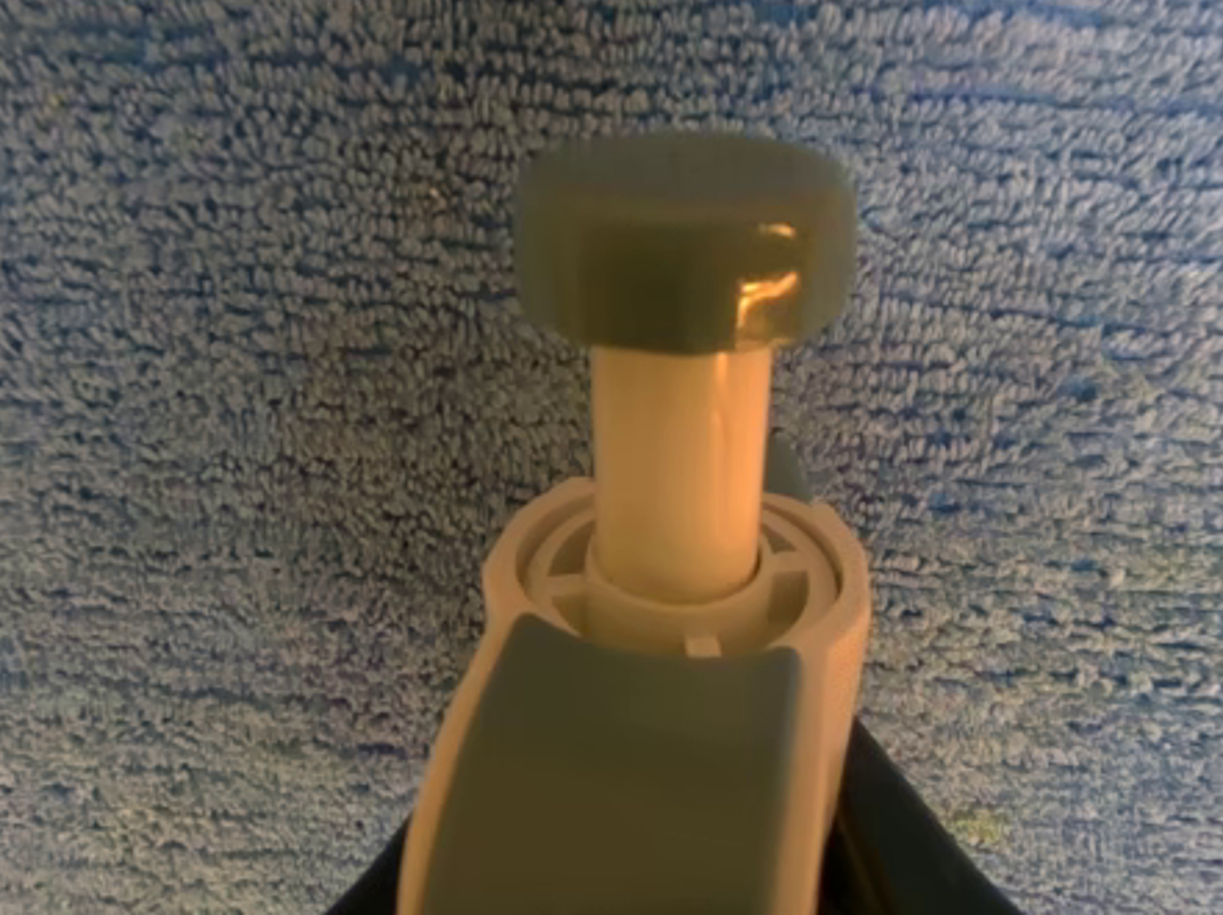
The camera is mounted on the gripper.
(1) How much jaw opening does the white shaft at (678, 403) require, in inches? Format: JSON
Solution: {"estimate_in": 0.5}
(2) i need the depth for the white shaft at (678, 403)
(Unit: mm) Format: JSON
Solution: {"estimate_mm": 70}
